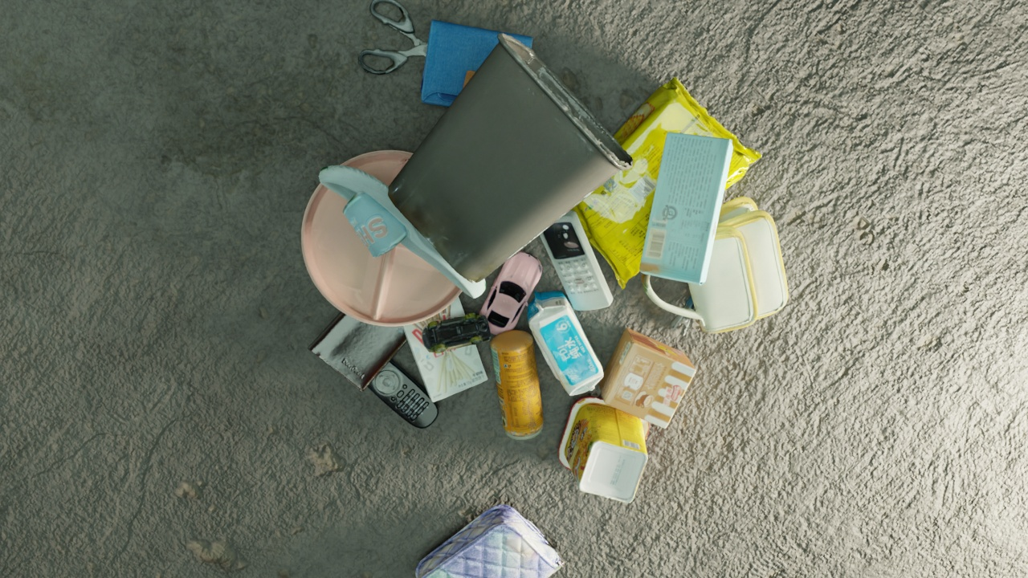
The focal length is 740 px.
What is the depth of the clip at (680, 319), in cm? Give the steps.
Edge pixels: (691, 297), (671, 328)
True span across the line of sight ≈ 5.1 cm
Span in pixels = √((691 - 671)² + (328 - 297)²) = 37 px
Depth = focal length × true span / span in pixels = 740 × 5.1 / 37 = 102.0 cm
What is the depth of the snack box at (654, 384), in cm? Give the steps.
Edge pixels: (608, 362), (683, 396)
True span across the line of sight ≈ 11.2 cm
Span in pixels = √((683 - 608)² + (396 - 362)²) = 82 px
Depth = focal length × true span / span in pixels = 740 × 11.2 / 82 = 101.1 cm
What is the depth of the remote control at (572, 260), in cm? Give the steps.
Edge pixels: (559, 218), (598, 309)
True span across the line of sight ≈ 13.1 cm
Span in pixels = √((598 - 559)² + (309 - 218)²) = 99 px
Depth = focal length × true span / span in pixels = 740 × 13.1 / 99 = 97.9 cm
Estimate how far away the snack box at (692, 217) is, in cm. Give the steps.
Edge pixels: (702, 136), (673, 280)
True span across the line of sight ≈ 17.6 cm
Span in pixels = √((702 - 673)² + (280 - 136)²) = 147 px
Depth = focal length × true span / span in pixels = 740 × 17.6 / 147 = 88.6 cm
